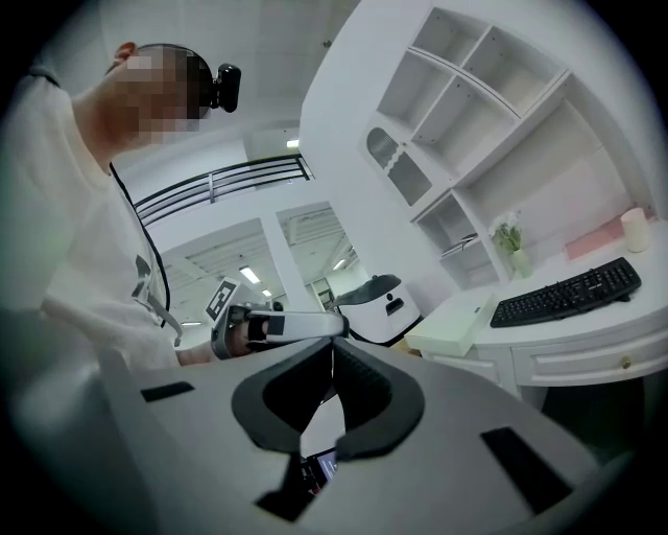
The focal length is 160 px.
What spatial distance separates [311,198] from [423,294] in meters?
1.909

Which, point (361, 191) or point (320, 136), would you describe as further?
point (320, 136)

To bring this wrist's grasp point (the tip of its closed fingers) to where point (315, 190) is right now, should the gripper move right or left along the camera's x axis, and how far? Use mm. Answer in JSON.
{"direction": "left", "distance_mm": 261}

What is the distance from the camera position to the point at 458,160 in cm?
62.6

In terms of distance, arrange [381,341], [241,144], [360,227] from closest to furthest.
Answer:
[381,341], [360,227], [241,144]

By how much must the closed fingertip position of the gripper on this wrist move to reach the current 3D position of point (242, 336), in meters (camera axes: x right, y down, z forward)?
(-0.093, 0.028, 0.045)

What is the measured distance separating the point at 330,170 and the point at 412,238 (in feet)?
4.812

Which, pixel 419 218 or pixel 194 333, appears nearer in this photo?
pixel 419 218

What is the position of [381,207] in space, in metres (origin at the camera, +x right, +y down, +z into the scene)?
(0.448, -0.522, 1.388)

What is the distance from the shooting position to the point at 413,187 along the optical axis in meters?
0.726

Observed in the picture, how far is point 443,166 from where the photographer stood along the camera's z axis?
62.3 centimetres

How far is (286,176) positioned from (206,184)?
1.447m

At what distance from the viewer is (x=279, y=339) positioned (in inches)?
5.42

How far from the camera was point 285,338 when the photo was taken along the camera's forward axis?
137 mm

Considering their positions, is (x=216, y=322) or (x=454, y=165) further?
(x=454, y=165)

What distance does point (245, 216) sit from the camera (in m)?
1.877

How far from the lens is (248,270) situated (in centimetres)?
308.6

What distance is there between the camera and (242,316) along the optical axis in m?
0.158

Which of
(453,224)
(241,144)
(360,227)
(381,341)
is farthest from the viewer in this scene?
(241,144)

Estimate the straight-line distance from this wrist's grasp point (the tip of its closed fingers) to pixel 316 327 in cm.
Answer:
3.3

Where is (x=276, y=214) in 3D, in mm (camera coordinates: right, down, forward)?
(-760, -649, 1980)

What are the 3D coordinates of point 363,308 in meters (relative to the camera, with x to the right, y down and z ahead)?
(0.207, 0.308, 1.040)

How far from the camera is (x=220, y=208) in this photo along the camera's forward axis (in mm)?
1837

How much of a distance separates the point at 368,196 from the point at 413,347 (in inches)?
54.08

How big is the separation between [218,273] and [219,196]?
1796 millimetres

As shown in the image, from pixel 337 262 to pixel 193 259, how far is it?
3638mm

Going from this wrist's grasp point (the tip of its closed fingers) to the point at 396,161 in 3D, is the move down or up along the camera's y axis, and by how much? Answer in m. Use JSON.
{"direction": "up", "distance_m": 0.616}
